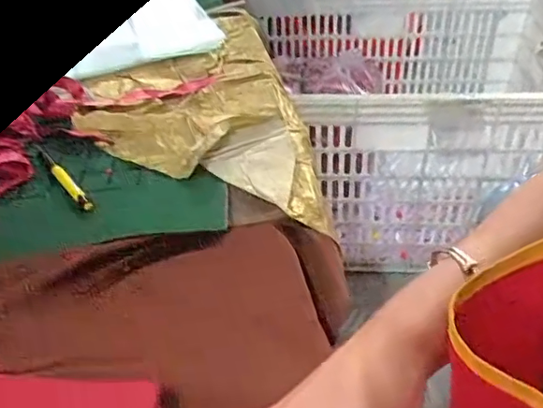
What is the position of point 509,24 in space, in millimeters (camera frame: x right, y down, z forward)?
(538, -405, 1208)

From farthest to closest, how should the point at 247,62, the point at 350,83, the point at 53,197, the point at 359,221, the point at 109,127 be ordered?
the point at 350,83 > the point at 359,221 > the point at 247,62 > the point at 109,127 > the point at 53,197

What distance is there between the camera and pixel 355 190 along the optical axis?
98.0 centimetres

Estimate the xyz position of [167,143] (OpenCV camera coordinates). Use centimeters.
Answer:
(-10.5, -6.1, 53.9)

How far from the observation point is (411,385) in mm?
226

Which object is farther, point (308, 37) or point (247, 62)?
point (308, 37)

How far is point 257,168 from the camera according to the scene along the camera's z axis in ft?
1.665

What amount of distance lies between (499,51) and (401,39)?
9.26 inches

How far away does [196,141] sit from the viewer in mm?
530

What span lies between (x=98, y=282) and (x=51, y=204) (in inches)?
3.40

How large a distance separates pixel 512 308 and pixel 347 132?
2.236 ft

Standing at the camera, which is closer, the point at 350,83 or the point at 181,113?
the point at 181,113

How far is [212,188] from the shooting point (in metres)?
0.488

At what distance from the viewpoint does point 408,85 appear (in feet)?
4.526

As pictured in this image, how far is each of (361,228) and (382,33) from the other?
1.657 ft

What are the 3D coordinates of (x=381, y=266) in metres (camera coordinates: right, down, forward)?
(0.231, 0.131, 1.124)

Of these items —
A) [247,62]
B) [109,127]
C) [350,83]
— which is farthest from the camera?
[350,83]

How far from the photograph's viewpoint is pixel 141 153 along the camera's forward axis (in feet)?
1.772

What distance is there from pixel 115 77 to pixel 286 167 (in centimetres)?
26.8

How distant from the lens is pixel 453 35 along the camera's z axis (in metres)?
1.262

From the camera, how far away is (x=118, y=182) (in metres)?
0.507

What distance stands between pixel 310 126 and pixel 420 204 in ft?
0.932
